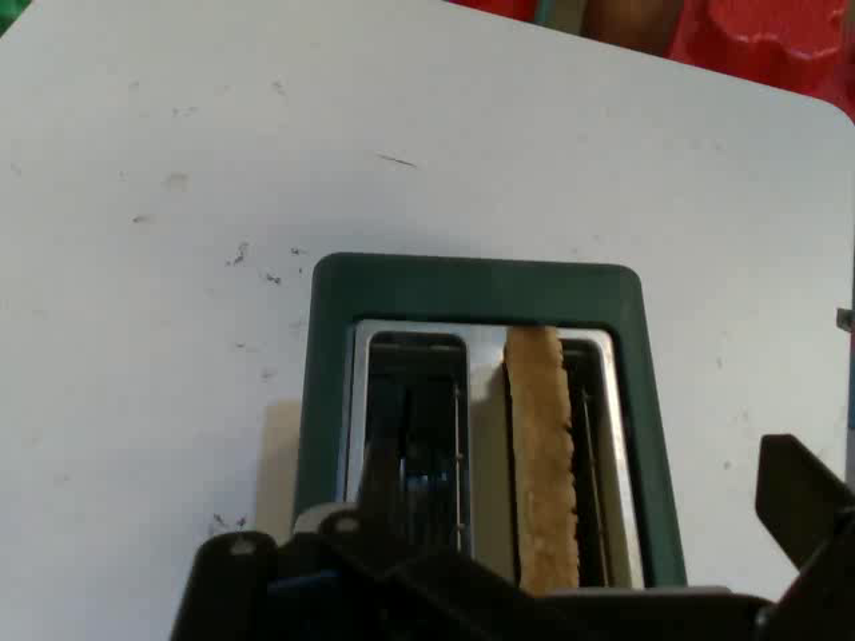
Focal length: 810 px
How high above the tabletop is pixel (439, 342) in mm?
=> Its height is 156 mm.
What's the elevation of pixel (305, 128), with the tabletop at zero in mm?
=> Its height is 0 mm.
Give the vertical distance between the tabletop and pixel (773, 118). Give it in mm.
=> It's 0 mm up.
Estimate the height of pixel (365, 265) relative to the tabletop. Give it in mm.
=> It's 161 mm up.
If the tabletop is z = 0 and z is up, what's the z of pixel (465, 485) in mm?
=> Its height is 159 mm.
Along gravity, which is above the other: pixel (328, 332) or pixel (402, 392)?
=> Pixel (328, 332) is higher.
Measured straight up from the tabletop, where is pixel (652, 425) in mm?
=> It's 159 mm up.
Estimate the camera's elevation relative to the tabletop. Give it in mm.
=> The camera is at 415 mm.
